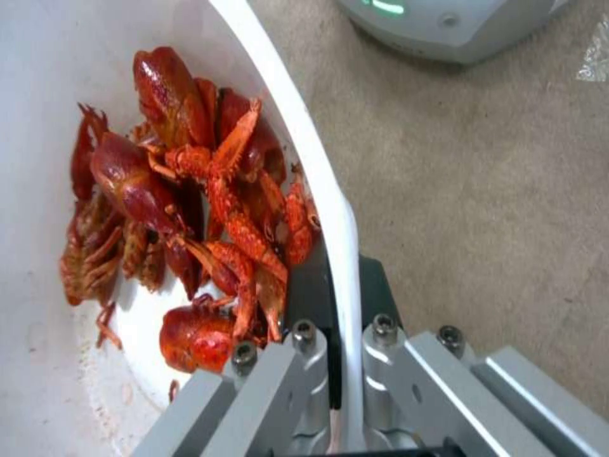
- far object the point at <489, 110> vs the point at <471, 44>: The point at <489, 110>.
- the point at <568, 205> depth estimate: 23.6in.
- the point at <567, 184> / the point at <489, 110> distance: 7.1in.
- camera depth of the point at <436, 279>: 27.3in.
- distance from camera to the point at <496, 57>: 25.3in.
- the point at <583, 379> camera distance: 23.1in.
